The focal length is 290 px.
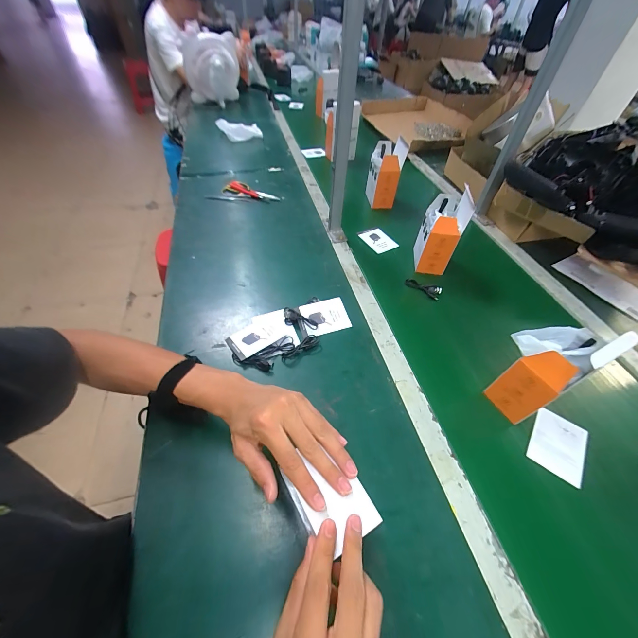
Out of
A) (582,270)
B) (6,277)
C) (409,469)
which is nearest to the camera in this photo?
(409,469)

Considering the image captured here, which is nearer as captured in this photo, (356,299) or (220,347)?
(220,347)

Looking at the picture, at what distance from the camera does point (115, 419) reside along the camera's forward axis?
1.11 m

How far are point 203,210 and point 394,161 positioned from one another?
533 mm

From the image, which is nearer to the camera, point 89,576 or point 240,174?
point 89,576

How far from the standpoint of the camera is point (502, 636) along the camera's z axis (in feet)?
0.99

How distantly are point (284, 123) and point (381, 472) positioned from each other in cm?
139.1

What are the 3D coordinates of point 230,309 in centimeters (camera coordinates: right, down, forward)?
(-17.8, -1.9, 57.5)

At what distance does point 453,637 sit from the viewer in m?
0.30

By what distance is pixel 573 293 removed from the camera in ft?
2.09

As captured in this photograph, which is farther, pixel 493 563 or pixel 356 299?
pixel 356 299

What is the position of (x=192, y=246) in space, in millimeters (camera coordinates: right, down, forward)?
(-308, -175, 693)

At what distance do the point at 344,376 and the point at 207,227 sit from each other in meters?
0.54

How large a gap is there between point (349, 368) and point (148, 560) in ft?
1.17

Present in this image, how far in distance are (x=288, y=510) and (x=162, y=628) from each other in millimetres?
159

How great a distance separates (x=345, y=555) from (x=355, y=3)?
821mm

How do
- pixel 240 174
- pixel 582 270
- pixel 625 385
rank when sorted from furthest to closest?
1. pixel 240 174
2. pixel 582 270
3. pixel 625 385

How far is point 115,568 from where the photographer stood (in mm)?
290

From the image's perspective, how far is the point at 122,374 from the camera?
0.36 meters

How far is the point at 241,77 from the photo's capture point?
1354 millimetres

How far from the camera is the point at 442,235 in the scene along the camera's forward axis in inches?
23.84

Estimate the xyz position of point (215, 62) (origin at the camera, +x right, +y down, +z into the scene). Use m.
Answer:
(-0.406, -1.007, 1.120)

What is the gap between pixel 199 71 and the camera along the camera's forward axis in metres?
1.23
